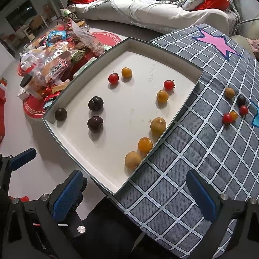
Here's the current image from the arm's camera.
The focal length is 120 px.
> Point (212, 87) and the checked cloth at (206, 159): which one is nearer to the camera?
the checked cloth at (206, 159)
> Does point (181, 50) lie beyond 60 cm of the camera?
no
